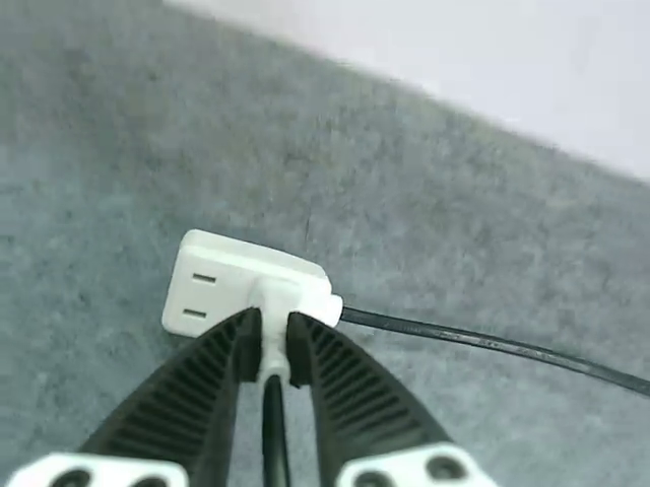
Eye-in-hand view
Find the distance between the white plug near [271, 350] and the camera.
[A] 0.125 m
[B] 0.076 m
[C] 0.206 m
[A] 0.125 m
Find the distance between the white socket block near [239, 279] and the grey carpet near [123, 133].
[A] 0.250 m
[B] 0.150 m
[B] 0.150 m
Depth of the grey carpet near [123, 133] from the viewer?
[A] 0.531 m
[B] 0.260 m
[C] 0.127 m
[D] 1.085 m
[B] 0.260 m
The white plug near [271, 350] and pixel [581, 92]: distance?
[A] 0.569 m
[B] 0.282 m
[C] 0.401 m
[B] 0.282 m
Let me know the depth of the white socket block near [239, 279].
[A] 0.158 m
[B] 0.275 m
[C] 0.090 m
[A] 0.158 m
Is pixel [571, 57] less than 0.5 m from the camera?
[A] No
[B] Yes
[B] Yes
Compare pixel [438, 206] with pixel [565, 118]: which one is closer to the camera?
[A] pixel [438, 206]
[B] pixel [565, 118]
[A] pixel [438, 206]
